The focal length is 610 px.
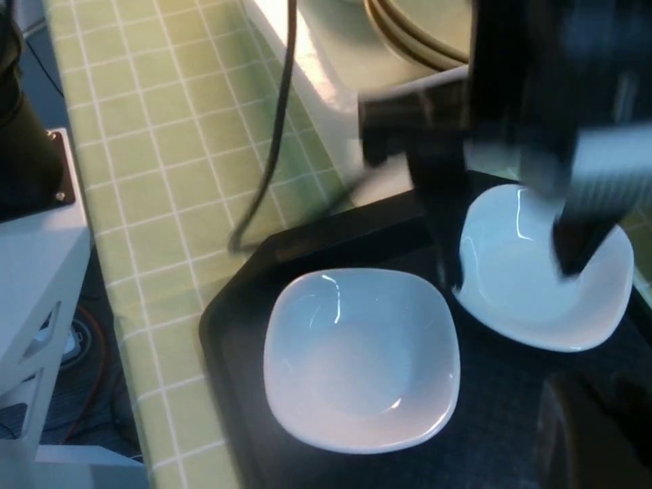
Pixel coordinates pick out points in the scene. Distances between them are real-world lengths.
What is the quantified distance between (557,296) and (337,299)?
0.16 m

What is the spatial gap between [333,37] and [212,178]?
192 mm

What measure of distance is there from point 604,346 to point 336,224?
0.21 m

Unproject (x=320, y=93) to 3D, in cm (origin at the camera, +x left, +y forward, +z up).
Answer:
(0.3, 37.8, 9.2)

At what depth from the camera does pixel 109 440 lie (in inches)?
47.45

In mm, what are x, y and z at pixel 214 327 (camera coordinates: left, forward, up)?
(77, 434, -58)

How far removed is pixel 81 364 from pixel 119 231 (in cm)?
90.9

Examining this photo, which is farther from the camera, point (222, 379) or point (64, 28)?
point (64, 28)

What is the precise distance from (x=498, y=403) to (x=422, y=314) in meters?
0.08

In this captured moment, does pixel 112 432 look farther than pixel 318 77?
Yes

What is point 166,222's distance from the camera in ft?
1.62

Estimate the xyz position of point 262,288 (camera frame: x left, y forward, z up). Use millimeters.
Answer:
(45, 441, -32)

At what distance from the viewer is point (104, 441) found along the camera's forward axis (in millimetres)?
1205

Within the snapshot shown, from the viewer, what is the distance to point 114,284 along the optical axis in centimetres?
46.8

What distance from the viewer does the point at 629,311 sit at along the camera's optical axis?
0.43 meters

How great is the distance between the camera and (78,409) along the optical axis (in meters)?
1.25

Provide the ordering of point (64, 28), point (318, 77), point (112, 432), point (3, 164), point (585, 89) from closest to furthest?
point (585, 89) → point (318, 77) → point (3, 164) → point (64, 28) → point (112, 432)

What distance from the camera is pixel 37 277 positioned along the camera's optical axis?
0.51 metres

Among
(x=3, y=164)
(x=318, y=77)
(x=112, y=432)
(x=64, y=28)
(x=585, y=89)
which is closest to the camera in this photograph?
(x=585, y=89)

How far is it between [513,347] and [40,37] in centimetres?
80.2

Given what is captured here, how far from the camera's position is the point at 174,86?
0.57m

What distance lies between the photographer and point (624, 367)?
41.4cm

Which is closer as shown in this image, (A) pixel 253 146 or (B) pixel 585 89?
(B) pixel 585 89
